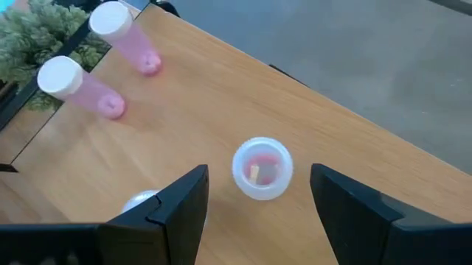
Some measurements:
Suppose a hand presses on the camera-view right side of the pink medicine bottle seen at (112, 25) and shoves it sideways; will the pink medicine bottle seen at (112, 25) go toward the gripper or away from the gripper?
away from the gripper
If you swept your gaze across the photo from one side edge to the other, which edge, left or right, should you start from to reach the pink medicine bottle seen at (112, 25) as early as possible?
left
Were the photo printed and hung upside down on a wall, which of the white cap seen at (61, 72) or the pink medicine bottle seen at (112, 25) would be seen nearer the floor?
the pink medicine bottle
